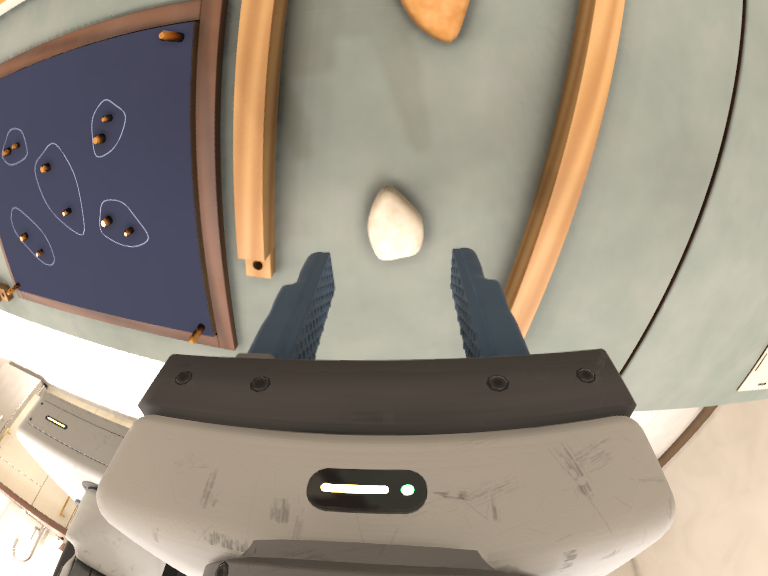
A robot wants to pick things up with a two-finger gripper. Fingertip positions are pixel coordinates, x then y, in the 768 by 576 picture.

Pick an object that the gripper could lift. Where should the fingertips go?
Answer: [[351, 225], [440, 215]]

